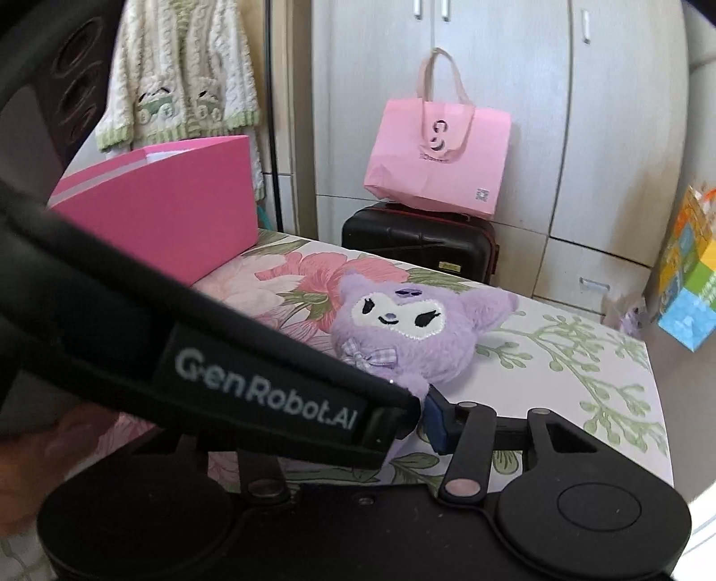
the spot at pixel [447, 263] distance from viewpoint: 70 centimetres
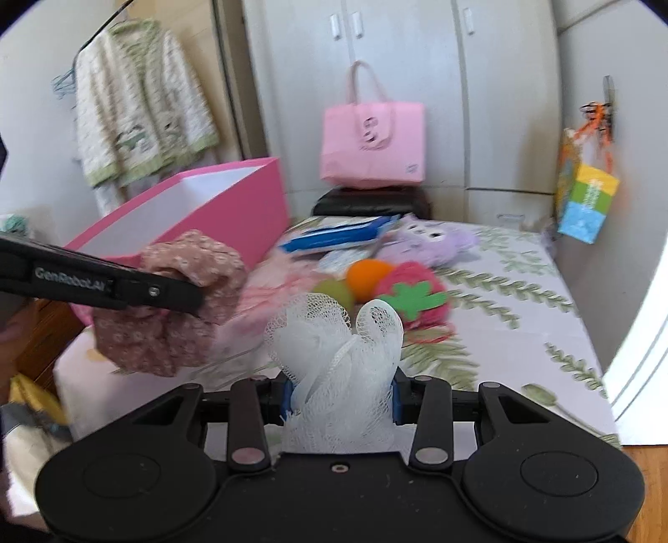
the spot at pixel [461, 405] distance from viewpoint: 8 centimetres
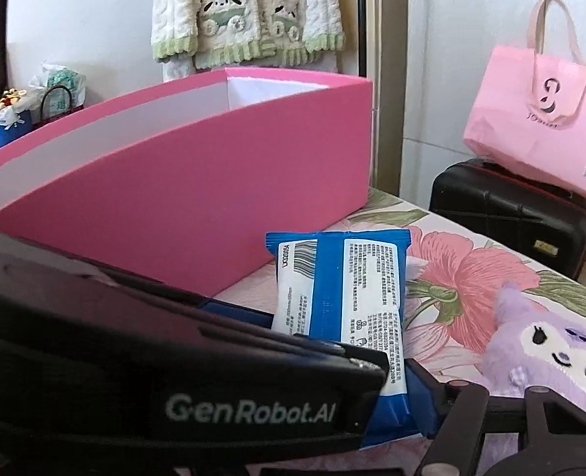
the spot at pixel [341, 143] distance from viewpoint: 26 centimetres
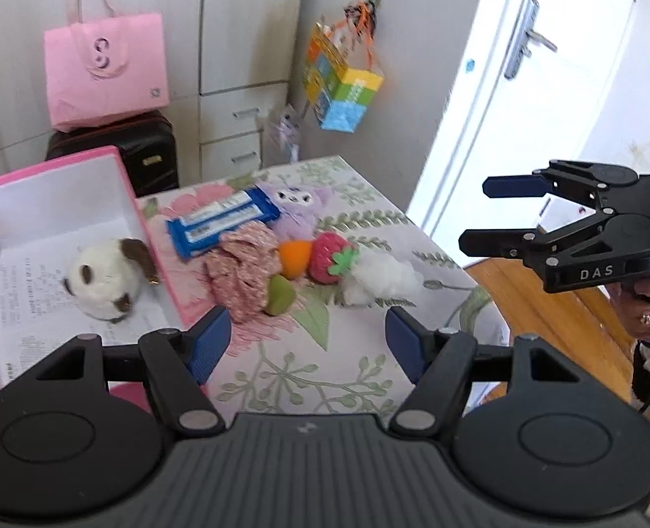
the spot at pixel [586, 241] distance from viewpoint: 17 centimetres
